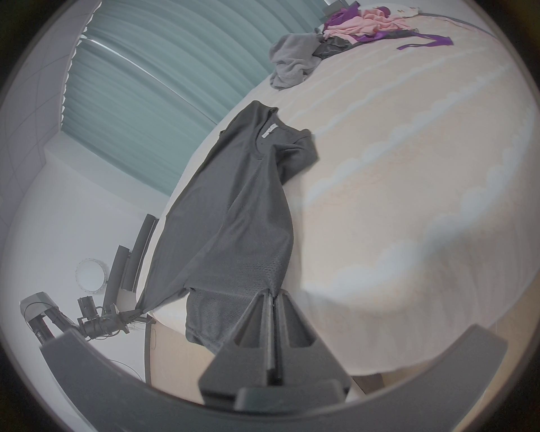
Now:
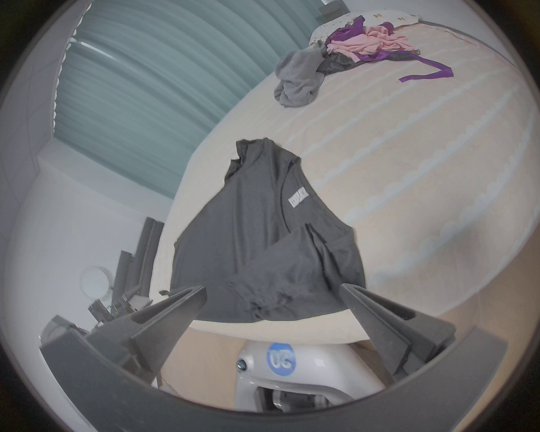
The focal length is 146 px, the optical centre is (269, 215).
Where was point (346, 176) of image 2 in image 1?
[337, 129]
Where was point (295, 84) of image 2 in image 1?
[287, 63]
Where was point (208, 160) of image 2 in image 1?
[204, 152]
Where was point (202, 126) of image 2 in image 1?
[205, 125]
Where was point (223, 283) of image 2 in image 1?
[186, 273]
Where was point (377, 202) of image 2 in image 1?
[382, 149]
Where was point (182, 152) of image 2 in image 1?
[185, 150]
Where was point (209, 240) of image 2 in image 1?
[185, 227]
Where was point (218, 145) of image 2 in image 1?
[214, 138]
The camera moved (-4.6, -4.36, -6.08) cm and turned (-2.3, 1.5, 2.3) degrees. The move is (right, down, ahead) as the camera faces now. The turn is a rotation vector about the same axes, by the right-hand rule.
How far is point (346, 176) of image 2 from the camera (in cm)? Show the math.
Match in image 1: (337, 129)
Lens distortion: too large to triangulate
Depth by eye ≈ 19.4 cm
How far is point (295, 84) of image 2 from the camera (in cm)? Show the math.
Match in image 1: (287, 63)
Lens distortion: too large to triangulate
Depth by eye ≈ 30.1 cm
